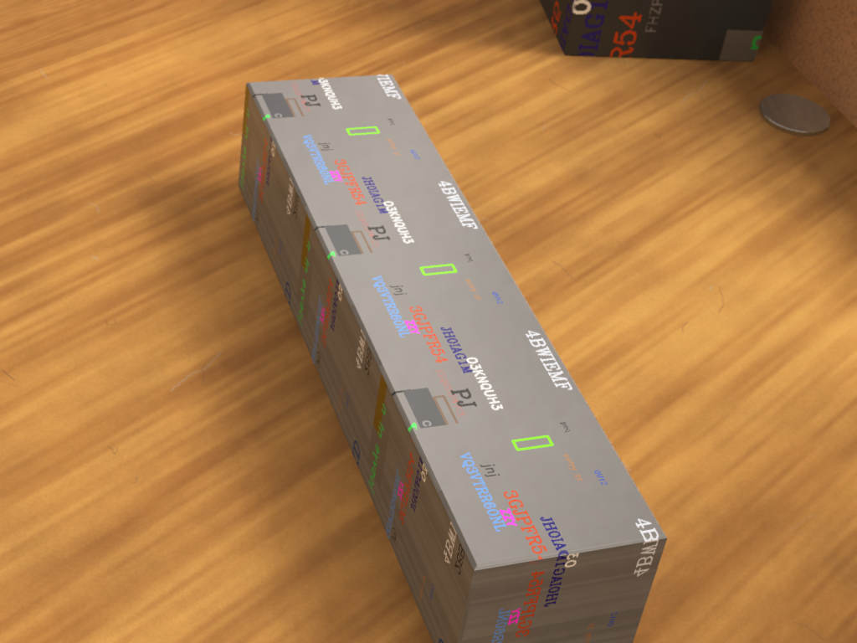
Compared with the box at pixel x=442, y=375, is the coin at pixel x=794, y=115 farther from the camera? Answer yes or no.
yes
which is nearer, the spot at x=360, y=417 or the spot at x=486, y=588
Answer in a sentence.
The spot at x=486, y=588 is closest.
Does the spot at x=290, y=43 lie farther from the camera than the spot at x=136, y=200? Answer yes or no.
yes
What's the camera depth reading for the spot at x=477, y=202? Tell me briefly.
Depth: 0.515m.
distance from camera to the spot at x=807, y=117? Tell me briefly.
Estimated at 0.581m.
Measure how far the spot at x=477, y=202 and the spot at x=136, y=200 are from each other. Tell me briefly.
~0.106m
